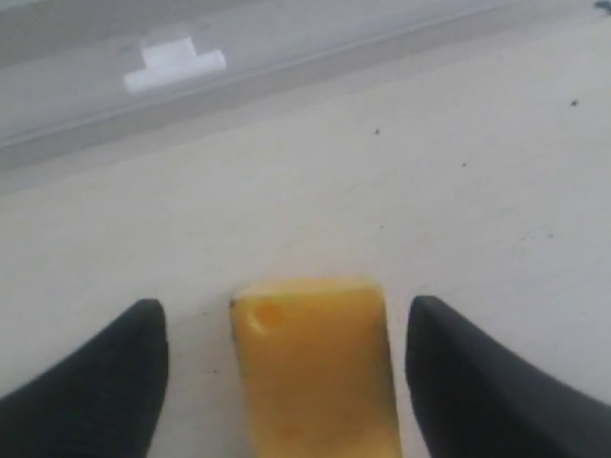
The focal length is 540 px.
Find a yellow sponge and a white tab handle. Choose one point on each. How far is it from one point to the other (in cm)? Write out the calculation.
Yellow sponge: at (320, 398), depth ≈ 11.2 cm
White tab handle: at (174, 67), depth ≈ 16.1 cm
Gap across the image ≈ 9.3 cm
Depth gap = 16.1 − 11.2 = 4.9 cm
Distance = √(gap across the image² + depth gap²) = √(9.3² + 4.9²) = 10.5 cm
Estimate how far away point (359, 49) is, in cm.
20.4
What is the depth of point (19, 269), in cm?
17.3
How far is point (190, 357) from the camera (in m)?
0.156
